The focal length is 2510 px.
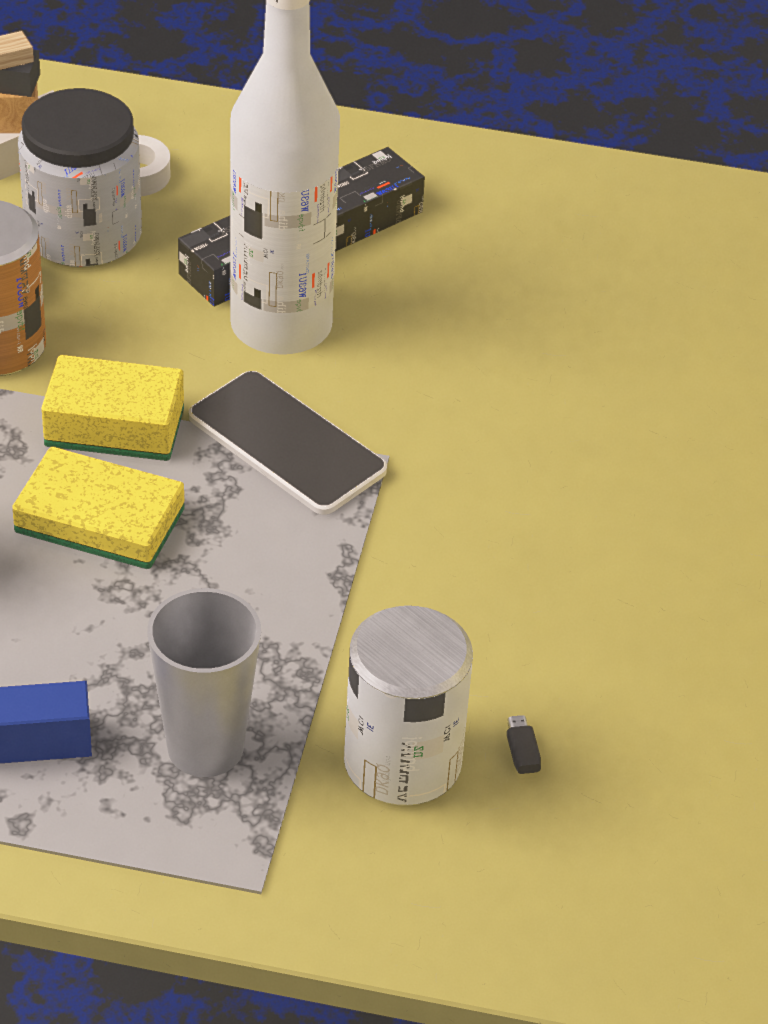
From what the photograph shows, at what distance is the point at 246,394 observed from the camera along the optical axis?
1796 millimetres

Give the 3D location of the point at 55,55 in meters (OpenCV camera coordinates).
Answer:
(-0.466, -0.647, 3.552)

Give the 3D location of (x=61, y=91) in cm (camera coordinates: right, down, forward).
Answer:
(-24.2, -31.5, 187.8)

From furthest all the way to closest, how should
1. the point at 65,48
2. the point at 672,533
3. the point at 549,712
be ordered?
the point at 65,48 > the point at 672,533 > the point at 549,712

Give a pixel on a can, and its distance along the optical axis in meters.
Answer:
(407, 704), 1.480 meters

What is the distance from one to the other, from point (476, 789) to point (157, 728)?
0.673ft

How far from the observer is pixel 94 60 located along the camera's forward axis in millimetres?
3547

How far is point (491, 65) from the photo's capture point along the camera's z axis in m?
3.581

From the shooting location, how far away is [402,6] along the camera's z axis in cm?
367.6

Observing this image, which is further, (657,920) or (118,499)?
(118,499)

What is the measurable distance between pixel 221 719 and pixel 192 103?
2.348 ft

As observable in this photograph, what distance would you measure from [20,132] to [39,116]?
4.39 inches

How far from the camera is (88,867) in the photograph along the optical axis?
4.952 feet

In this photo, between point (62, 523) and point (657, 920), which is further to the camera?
point (62, 523)

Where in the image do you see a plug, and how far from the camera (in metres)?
(523, 745), 1.579 metres

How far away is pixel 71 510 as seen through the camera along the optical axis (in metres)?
1.682

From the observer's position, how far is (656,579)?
5.577ft

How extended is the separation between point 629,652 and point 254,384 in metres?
0.349

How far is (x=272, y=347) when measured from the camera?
6.039 ft
